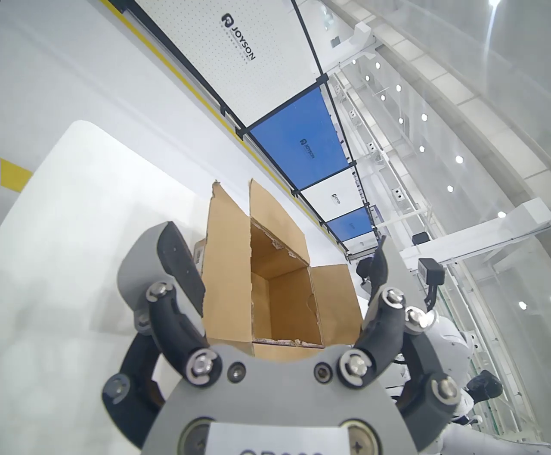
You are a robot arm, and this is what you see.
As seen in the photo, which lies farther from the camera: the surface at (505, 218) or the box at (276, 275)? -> surface at (505, 218)
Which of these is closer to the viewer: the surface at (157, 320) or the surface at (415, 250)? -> surface at (157, 320)
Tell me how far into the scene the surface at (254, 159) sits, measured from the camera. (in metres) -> 2.60
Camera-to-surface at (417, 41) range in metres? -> 4.93
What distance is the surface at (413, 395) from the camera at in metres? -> 0.06
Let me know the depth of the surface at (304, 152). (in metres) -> 2.83
